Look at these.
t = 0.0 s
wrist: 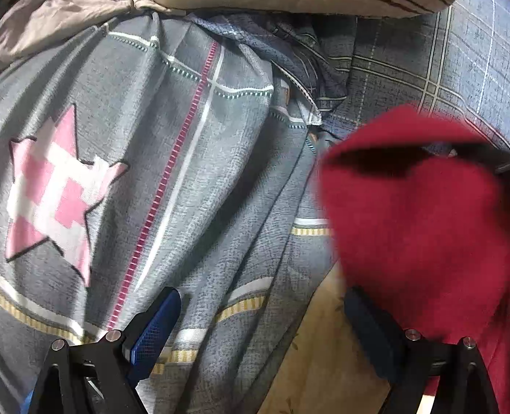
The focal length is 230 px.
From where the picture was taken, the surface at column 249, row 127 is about 17.2 cm away.
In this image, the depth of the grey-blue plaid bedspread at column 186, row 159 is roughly 16.5 cm.
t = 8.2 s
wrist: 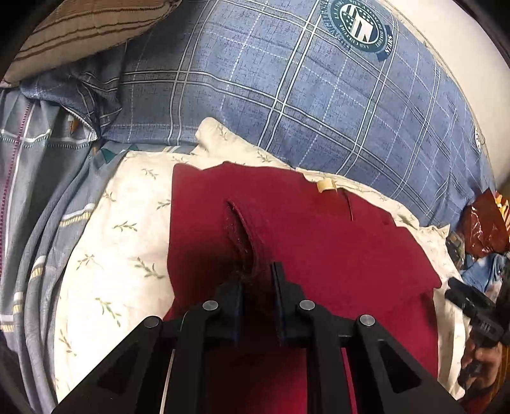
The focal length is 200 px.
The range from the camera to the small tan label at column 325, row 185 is 29.2 cm.
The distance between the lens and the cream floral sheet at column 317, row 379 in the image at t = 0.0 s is 9.6 cm.
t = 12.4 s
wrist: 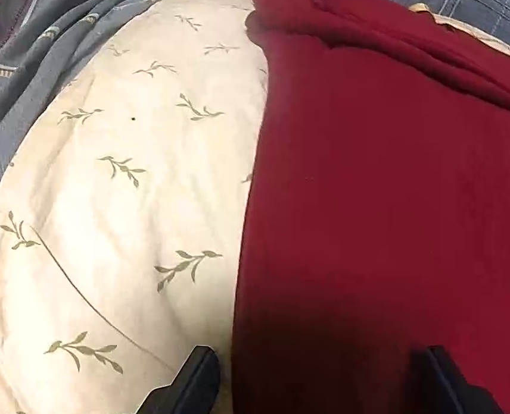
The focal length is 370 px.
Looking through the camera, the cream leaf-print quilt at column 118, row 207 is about 12.9 cm away.
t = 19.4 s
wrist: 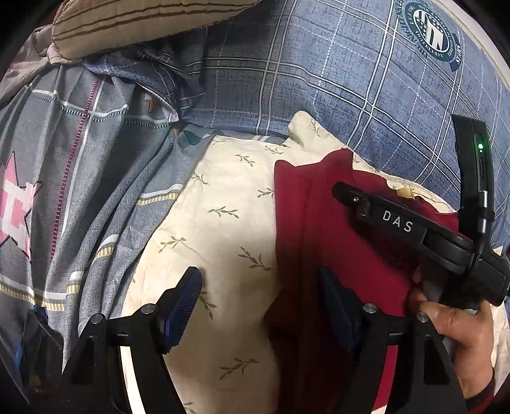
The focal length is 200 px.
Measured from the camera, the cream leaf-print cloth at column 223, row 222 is 17.5 cm away.
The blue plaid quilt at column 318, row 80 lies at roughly 23.7 cm from the camera.
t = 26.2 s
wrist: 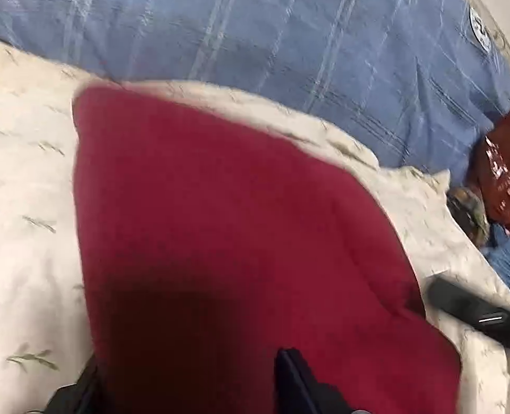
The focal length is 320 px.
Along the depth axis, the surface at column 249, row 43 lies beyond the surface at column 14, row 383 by 28.0 cm.
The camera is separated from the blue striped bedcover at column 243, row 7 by 33.6 cm.
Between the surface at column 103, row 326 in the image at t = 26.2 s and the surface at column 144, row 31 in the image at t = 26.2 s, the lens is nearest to the surface at column 103, row 326 in the image at t = 26.2 s.
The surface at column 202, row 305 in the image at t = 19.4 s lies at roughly 13.0 cm from the camera.
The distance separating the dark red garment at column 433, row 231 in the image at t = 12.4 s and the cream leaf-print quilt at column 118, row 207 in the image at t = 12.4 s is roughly 12.3 cm.
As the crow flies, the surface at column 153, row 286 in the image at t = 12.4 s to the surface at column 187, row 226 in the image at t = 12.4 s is 2.5 cm.
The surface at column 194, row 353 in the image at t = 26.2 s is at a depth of 9.0 cm.
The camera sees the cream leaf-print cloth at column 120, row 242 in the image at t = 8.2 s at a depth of 15.2 cm.
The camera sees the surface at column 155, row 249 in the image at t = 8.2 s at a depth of 15.6 cm.
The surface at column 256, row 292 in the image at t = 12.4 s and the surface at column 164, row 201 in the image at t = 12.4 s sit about 4.8 cm from each other.
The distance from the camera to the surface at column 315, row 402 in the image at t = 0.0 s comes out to 8.5 cm.
